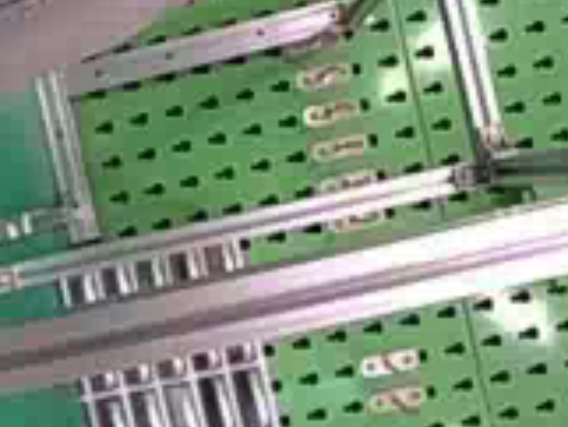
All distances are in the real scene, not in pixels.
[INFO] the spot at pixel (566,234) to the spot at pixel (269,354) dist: 87.3 centimeters
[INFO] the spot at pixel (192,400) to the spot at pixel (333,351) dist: 24.5 centimeters
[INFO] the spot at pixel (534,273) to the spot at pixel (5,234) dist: 54.5 centimeters
